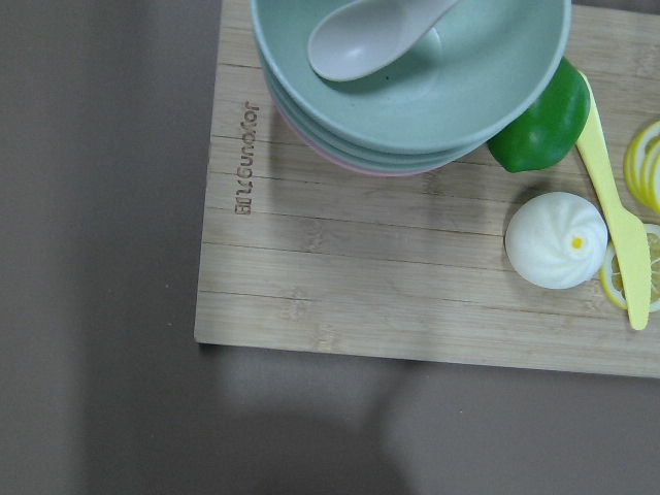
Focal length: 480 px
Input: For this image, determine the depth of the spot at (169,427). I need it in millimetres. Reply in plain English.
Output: In camera coordinates, the spot at (169,427) has a depth of 323 millimetres.
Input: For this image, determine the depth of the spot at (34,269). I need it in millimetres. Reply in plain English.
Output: In camera coordinates, the spot at (34,269) has a depth of 314 millimetres.
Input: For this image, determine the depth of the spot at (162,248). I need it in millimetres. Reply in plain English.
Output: In camera coordinates, the spot at (162,248) has a depth of 317 millimetres.
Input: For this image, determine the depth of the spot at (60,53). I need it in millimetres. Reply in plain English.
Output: In camera coordinates, the spot at (60,53) has a depth of 309 millimetres.
